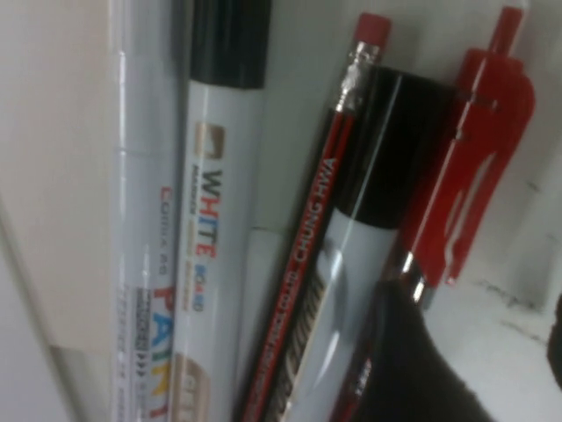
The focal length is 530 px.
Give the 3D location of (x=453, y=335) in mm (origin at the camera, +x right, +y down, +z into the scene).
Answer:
(50, 33, 148)

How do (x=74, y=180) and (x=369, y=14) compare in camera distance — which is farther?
(x=74, y=180)

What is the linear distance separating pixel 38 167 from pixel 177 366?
6.3cm

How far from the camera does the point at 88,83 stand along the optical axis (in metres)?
0.132

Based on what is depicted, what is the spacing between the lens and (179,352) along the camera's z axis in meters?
0.130

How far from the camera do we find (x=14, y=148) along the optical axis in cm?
13.9

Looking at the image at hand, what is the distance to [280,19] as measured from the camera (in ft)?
0.394

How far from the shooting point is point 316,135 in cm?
12.8

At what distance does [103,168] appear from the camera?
0.138 metres

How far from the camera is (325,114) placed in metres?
0.126

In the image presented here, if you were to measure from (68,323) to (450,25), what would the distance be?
128 mm

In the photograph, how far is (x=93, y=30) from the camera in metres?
0.128

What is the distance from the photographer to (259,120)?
0.117 metres

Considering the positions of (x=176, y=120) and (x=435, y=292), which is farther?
(x=435, y=292)

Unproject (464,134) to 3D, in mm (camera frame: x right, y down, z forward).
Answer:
(42, -18, 118)

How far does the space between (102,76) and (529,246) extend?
4.57 inches

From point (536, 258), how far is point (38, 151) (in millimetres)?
133

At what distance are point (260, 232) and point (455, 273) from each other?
0.051 meters

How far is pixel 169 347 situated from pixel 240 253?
31 mm

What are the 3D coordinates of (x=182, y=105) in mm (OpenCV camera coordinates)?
(-20, -24, 115)
